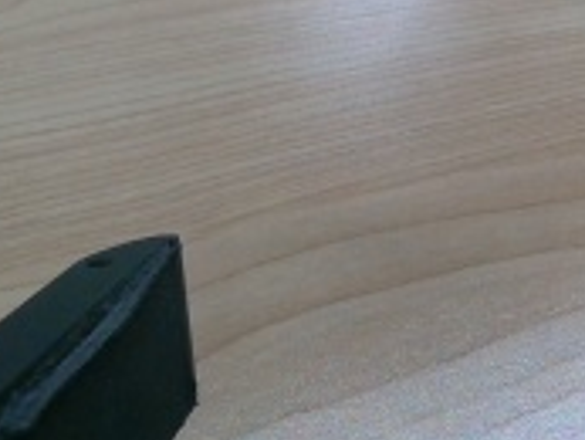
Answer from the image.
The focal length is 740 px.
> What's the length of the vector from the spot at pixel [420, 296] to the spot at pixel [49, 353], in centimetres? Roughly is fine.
9 cm
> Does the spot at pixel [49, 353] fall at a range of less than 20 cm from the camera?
yes
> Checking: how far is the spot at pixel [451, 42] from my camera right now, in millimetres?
196 mm
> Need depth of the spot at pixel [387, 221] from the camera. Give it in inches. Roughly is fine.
6 in
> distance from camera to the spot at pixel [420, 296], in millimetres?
145 mm
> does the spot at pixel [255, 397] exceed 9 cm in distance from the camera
yes
